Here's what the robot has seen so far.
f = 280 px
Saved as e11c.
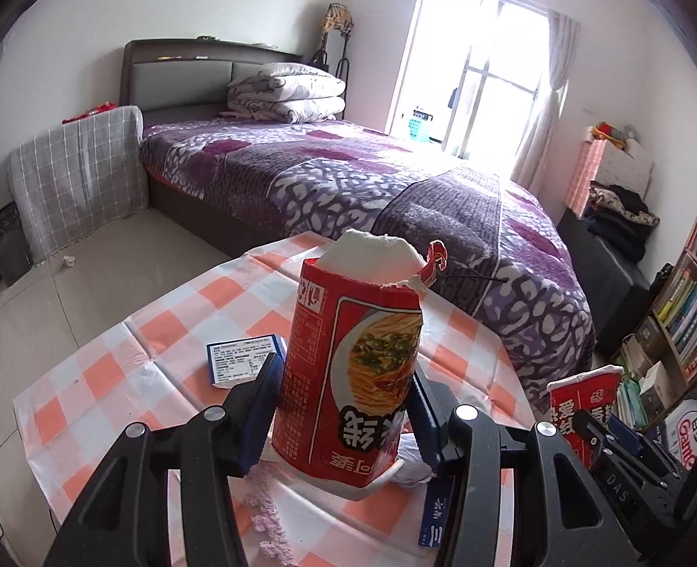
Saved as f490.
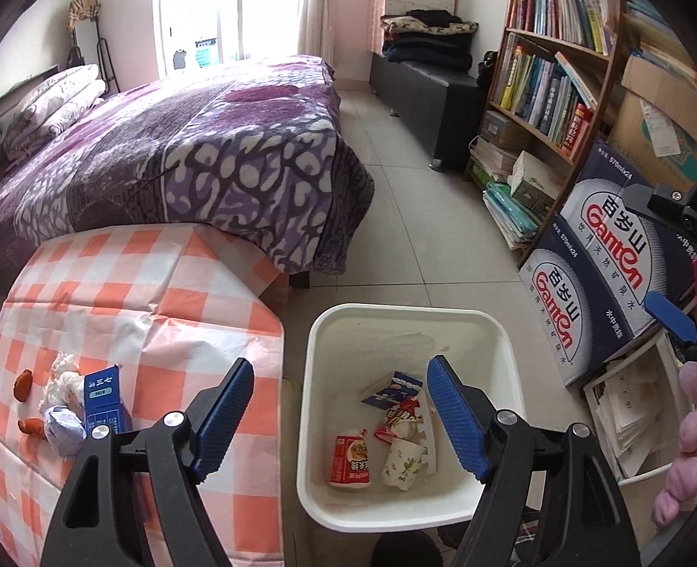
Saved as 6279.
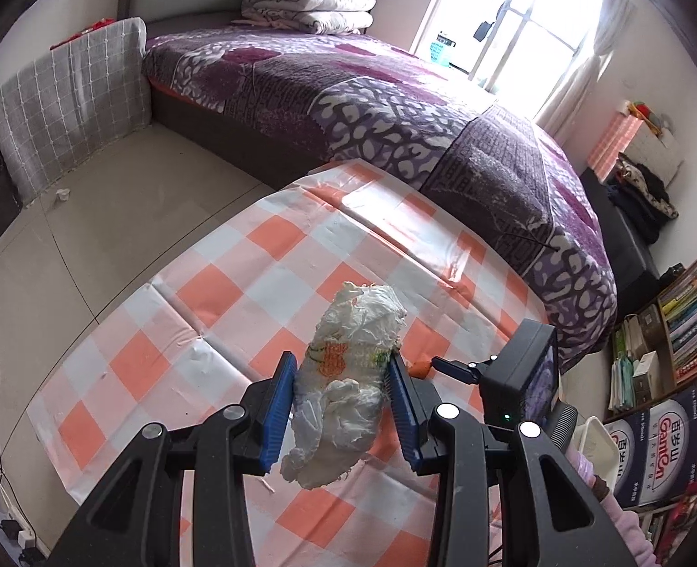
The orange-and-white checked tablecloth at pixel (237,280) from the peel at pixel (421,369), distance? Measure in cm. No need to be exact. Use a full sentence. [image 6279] Between the orange-and-white checked tablecloth at pixel (237,280) and the peel at pixel (421,369), the distance is 23 centimetres.
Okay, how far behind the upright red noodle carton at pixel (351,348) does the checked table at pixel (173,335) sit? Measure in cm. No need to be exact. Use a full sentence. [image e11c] From the viewpoint, the checked table at pixel (173,335) is farther than the upright red noodle carton at pixel (351,348) by approximately 24 centimetres.
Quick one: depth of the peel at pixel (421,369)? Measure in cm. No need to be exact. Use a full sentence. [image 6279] By my estimate, the peel at pixel (421,369) is 31 centimetres from the camera.
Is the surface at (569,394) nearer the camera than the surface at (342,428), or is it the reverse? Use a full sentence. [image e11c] When the surface at (569,394) and the surface at (342,428) are compared by distance to the camera, the closer is the surface at (342,428).
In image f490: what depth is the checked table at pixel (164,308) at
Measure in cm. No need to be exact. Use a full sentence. The range from the camera to the checked table at pixel (164,308) is 28 centimetres.
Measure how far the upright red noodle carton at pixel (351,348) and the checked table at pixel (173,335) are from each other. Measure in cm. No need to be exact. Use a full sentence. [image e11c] The segment joining the upright red noodle carton at pixel (351,348) and the checked table at pixel (173,335) has a length of 34 centimetres.
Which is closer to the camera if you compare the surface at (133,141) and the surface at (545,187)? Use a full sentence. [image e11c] In the depth comparison of the surface at (133,141) and the surface at (545,187), the closer one is the surface at (133,141).
